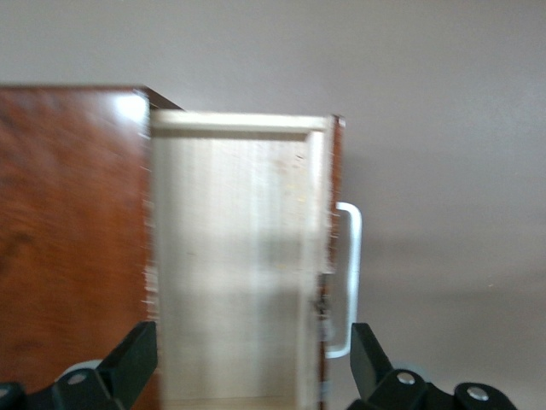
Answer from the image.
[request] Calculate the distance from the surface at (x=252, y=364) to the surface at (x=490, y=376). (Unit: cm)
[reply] Roughly 40.2 centimetres.
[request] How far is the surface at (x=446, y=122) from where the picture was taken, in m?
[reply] The depth is 0.466 metres.
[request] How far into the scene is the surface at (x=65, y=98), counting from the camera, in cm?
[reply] 24.9 centimetres, roughly.
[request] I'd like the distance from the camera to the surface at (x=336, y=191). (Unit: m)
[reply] Looks like 0.296 metres.
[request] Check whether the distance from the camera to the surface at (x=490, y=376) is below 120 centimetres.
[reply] Yep.
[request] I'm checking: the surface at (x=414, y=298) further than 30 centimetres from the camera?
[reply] Yep.
